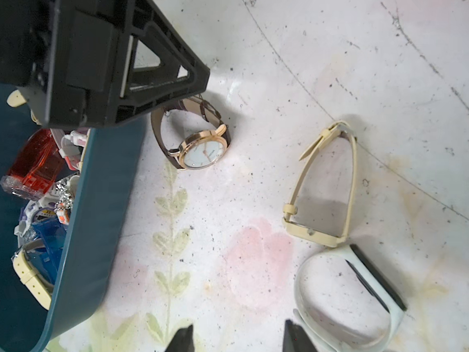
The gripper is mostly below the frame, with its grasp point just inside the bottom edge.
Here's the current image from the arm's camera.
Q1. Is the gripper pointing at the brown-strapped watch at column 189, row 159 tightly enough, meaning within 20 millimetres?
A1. no

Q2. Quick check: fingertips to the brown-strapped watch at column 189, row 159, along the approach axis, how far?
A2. Approximately 145 millimetres.

